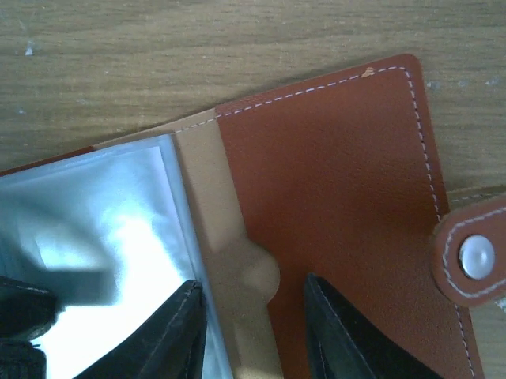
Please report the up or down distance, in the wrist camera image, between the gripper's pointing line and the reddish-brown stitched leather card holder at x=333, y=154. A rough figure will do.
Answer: up: 4 centimetres
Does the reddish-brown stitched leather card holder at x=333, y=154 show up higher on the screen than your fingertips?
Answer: yes
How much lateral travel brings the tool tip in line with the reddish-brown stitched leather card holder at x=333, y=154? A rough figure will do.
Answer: right: 2 centimetres
